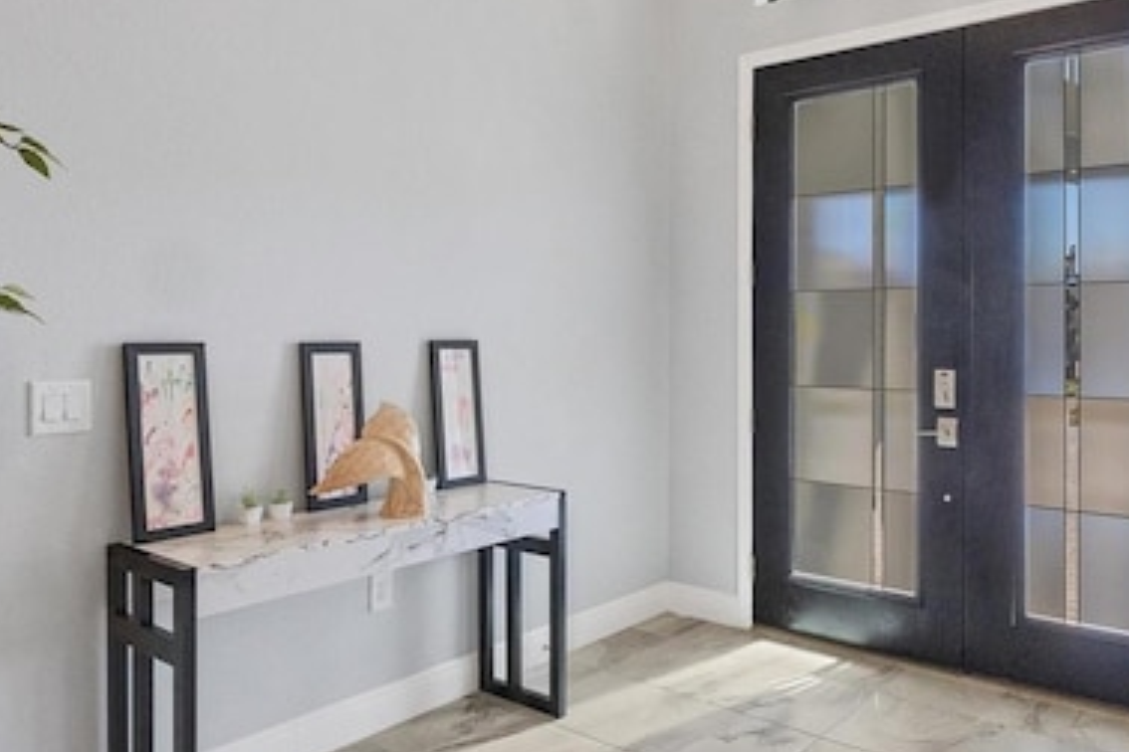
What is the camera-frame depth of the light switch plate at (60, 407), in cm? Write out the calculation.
Edge pixels: (27, 407), (92, 407)
True size parallel to the image plane ≈ 15.7 cm
Apparent size = 92 − 27 = 65 px
Focal length ≈ 940 px
Depth = focal length × true size / apparent size = 940 × 15.7 / 65 = 227.0 cm
